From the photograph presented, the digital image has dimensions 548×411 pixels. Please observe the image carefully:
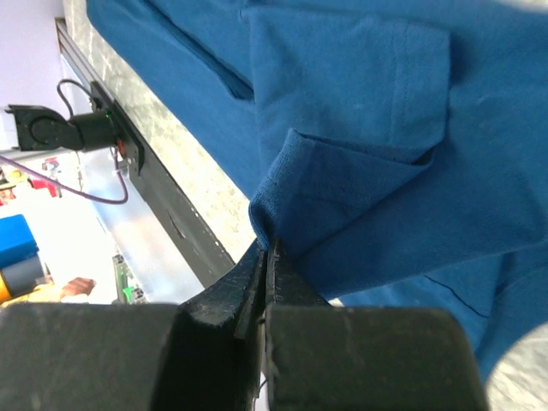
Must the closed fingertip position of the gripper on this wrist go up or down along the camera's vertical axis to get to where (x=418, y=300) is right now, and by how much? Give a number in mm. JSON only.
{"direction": "down", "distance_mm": 47}

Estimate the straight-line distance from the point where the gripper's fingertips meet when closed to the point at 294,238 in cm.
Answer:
1.2

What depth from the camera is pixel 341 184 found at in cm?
16.1

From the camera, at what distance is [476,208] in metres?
0.17

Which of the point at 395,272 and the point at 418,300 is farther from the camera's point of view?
the point at 418,300

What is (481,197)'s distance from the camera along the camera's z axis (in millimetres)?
172

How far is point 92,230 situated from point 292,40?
3.779 feet

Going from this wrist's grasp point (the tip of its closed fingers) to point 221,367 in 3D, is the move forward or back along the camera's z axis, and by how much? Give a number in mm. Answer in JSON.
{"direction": "back", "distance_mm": 94}

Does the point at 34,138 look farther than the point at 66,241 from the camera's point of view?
No

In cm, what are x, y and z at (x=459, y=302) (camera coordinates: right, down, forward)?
(10.7, 5.9, 20.1)

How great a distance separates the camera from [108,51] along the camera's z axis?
52.3cm

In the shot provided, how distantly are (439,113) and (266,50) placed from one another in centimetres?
13.1

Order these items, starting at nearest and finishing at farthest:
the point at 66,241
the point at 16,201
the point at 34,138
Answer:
the point at 34,138, the point at 66,241, the point at 16,201

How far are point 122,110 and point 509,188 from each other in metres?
0.57

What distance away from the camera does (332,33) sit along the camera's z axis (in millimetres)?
206

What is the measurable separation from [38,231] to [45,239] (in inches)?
8.42

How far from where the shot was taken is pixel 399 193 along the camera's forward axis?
0.18m

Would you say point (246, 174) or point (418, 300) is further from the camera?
point (246, 174)

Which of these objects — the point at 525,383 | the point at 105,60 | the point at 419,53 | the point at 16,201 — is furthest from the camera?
the point at 16,201

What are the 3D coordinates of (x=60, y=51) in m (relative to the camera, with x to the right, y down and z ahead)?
(-0.479, -0.330, 0.722)

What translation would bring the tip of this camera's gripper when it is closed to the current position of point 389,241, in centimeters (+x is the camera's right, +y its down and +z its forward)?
(6.3, 0.2, 2.9)

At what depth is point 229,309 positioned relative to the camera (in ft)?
0.24

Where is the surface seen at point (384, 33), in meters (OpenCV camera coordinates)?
(0.057, -0.093, 0.182)

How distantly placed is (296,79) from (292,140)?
0.11m

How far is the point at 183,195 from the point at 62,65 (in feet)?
1.73

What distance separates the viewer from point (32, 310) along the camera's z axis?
34 millimetres

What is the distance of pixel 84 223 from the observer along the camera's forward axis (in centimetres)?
125.0
